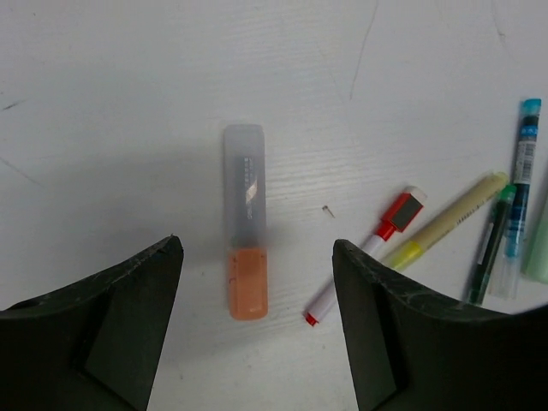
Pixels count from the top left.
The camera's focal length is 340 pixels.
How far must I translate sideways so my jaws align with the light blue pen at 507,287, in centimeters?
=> Probably 17 cm to the right.
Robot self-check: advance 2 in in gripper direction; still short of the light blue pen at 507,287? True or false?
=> False
